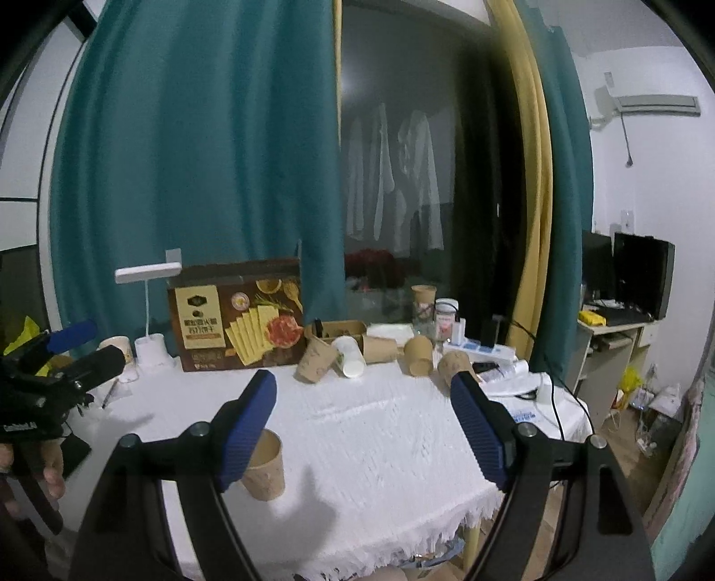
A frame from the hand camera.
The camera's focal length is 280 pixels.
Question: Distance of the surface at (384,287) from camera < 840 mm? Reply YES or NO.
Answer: NO

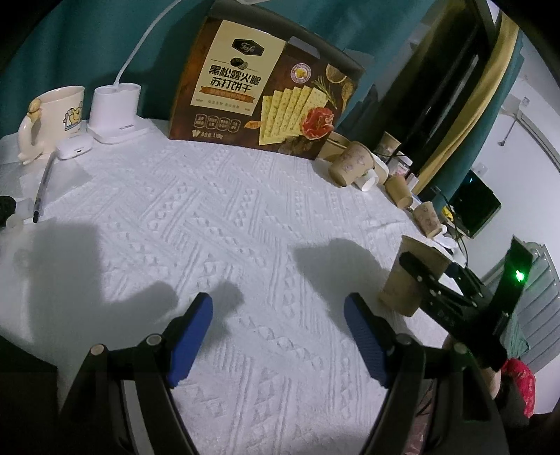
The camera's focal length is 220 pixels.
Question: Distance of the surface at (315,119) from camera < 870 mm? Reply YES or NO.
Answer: YES

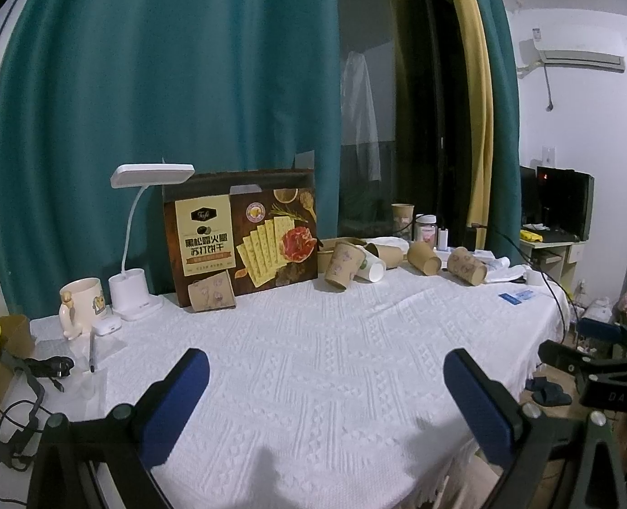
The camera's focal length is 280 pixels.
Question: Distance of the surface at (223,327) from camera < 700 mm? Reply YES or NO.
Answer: YES

